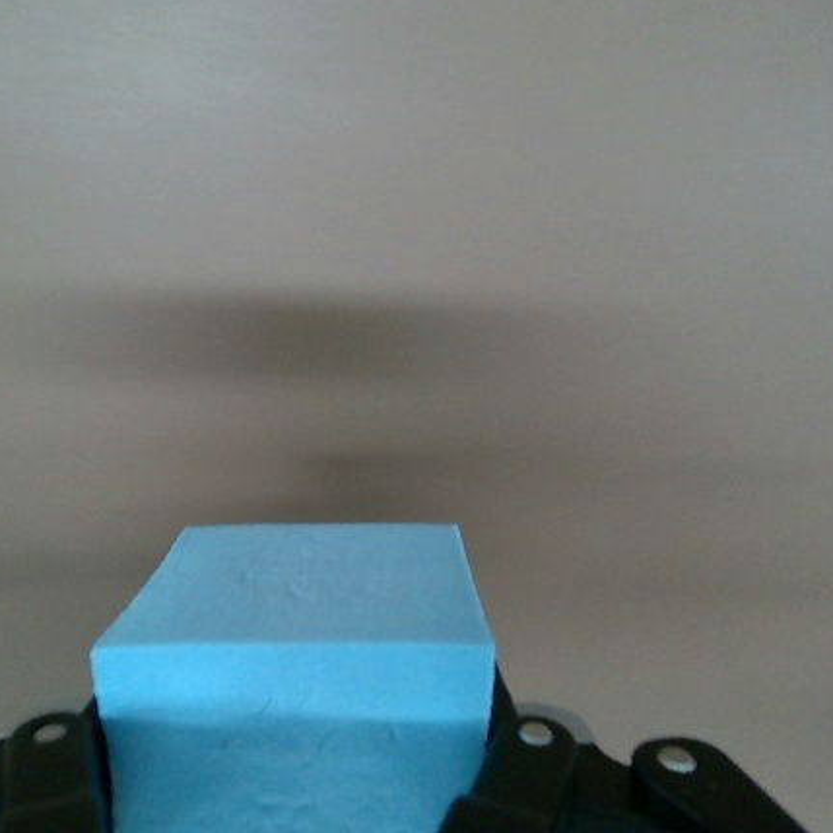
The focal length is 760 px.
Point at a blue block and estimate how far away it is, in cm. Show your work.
Position in the image: (292, 678)
Edge pixels: (94, 678), (492, 678)
Size in the image = 492 - 94 = 398 px
Actual size: about 6.1 cm
Depth = focal length * actual size / size in the image = 760 * 6.1 / 398 = 11.6 cm
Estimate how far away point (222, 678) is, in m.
0.113
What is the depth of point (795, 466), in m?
0.328
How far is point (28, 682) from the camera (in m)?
0.308
